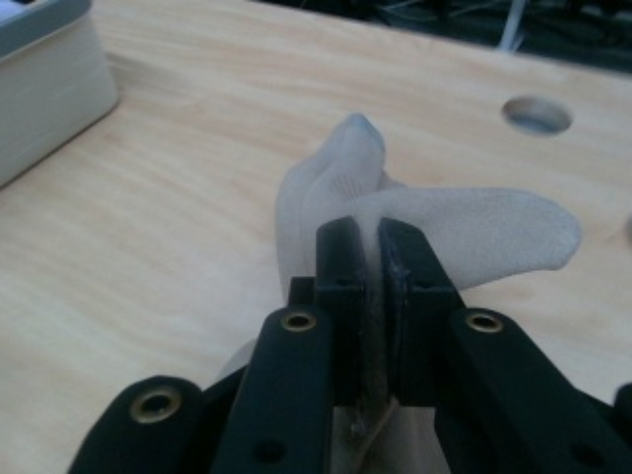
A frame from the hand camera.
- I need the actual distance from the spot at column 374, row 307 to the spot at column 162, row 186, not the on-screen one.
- 227 millimetres
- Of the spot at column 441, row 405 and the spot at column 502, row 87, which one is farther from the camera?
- The spot at column 502, row 87
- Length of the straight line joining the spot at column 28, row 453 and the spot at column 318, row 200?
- 165 millimetres
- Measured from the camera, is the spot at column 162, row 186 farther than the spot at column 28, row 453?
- Yes
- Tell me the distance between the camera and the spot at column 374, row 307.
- 95 millimetres
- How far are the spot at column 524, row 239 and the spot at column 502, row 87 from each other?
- 270 millimetres
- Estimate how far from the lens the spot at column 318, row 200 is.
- 147 millimetres
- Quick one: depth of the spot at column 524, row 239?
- 122 millimetres
